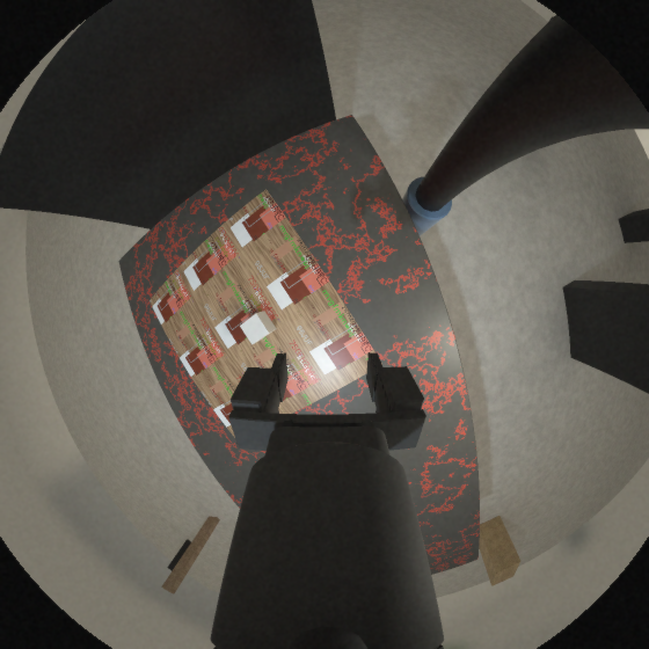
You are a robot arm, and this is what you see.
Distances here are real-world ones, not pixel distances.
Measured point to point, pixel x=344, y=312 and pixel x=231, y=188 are 36.4 cm apart.
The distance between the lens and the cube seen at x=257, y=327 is 43.2 cm.
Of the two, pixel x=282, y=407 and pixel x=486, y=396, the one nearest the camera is pixel x=282, y=407.
